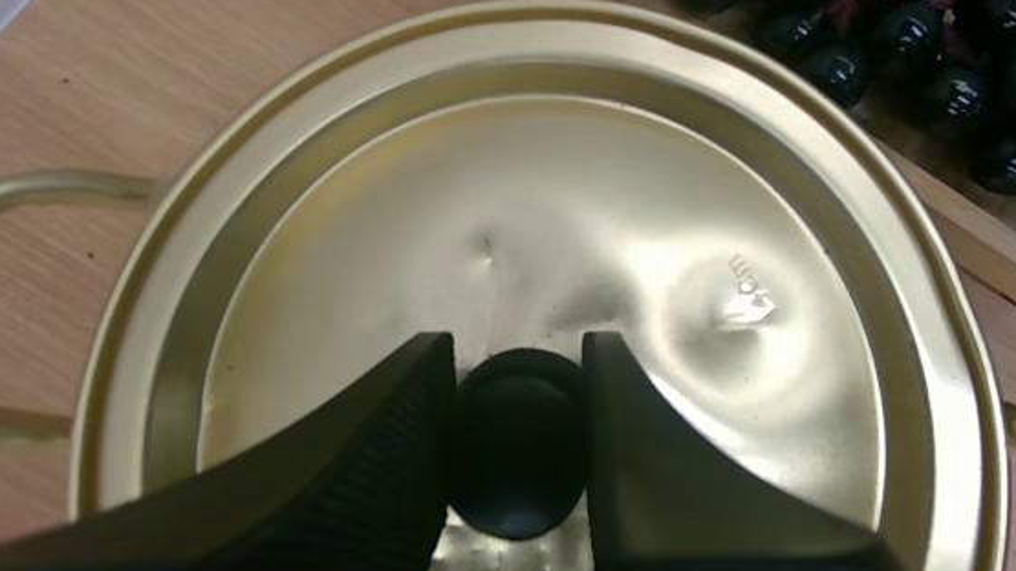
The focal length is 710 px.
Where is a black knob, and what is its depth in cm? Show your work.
Position in the image: (518, 451)
Edges: (517, 350), (517, 540)
Span in the image = 540 - 350 = 190 px
Real span: about 3.0 cm
Depth = focal length * real span / span in the image = 710 * 3.0 / 190 = 11.2 cm
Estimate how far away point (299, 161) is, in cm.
14.2
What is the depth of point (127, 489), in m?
0.126
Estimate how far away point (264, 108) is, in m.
0.139
